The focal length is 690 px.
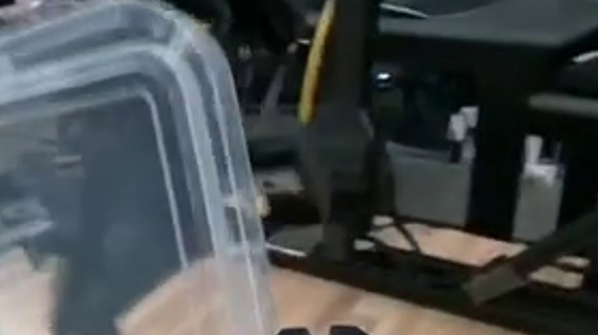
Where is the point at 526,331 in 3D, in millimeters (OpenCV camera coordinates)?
(205, 151, 637)

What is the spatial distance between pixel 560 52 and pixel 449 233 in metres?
0.31

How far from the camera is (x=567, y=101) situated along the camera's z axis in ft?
3.12

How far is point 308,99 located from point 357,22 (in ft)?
0.28

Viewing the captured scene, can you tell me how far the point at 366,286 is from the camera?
27.89 inches

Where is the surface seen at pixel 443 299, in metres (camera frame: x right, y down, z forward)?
(0.137, 0.128, 0.668)

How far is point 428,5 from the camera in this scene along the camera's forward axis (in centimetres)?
111.9

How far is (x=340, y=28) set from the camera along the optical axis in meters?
0.65

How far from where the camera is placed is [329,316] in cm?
65.8

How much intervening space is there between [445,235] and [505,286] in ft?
0.64

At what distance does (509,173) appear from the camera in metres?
1.05

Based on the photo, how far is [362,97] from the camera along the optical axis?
0.66 m

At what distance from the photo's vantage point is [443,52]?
1.03m

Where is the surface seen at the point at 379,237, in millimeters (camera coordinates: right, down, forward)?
(86, 79, 771)

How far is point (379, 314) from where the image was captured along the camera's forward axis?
2.180 feet

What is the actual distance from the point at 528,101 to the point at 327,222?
0.41m
